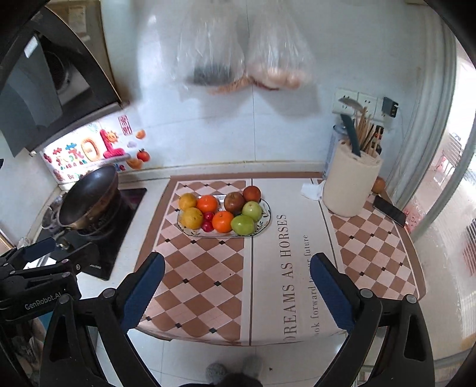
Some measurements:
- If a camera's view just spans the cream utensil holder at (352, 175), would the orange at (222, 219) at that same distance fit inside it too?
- Yes.
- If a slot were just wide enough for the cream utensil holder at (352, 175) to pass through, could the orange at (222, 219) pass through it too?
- Yes.
